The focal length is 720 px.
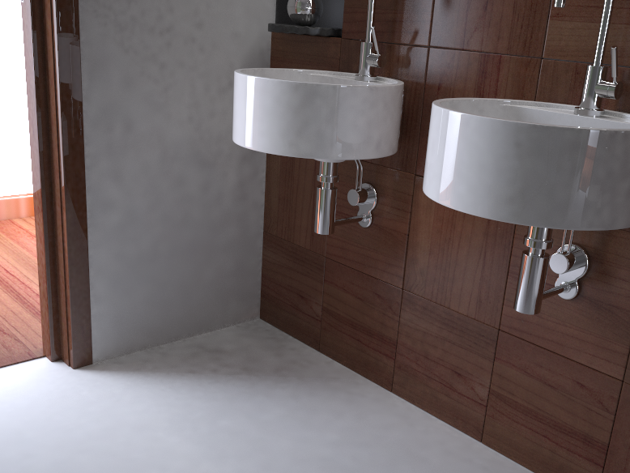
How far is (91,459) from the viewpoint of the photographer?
1.66 meters

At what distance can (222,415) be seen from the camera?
187 cm

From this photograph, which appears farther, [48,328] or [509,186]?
[48,328]

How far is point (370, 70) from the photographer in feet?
6.07

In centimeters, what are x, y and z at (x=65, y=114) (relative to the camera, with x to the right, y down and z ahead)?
(-64, -31, 186)

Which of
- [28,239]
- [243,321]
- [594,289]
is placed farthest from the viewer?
[28,239]

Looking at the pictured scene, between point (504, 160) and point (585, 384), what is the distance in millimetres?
665

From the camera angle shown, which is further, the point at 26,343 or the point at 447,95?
the point at 26,343

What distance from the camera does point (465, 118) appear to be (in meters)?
1.21

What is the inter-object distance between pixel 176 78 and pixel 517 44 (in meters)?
0.95

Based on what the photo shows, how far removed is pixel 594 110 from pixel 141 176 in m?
1.23

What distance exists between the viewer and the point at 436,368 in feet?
6.22

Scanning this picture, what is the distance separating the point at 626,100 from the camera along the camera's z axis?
1412 millimetres

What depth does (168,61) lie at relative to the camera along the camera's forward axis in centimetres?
201

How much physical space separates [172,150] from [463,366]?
1.02 meters

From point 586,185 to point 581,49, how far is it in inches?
17.7

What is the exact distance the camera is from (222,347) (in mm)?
2260

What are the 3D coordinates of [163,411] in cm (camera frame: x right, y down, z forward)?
(-40, 46, 187)

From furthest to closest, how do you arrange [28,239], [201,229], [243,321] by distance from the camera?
[28,239], [243,321], [201,229]

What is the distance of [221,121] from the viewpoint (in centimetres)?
218

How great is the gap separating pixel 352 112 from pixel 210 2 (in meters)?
0.70

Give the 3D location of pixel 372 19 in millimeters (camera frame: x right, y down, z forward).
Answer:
(146, -545, 1826)

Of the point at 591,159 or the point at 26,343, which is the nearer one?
the point at 591,159
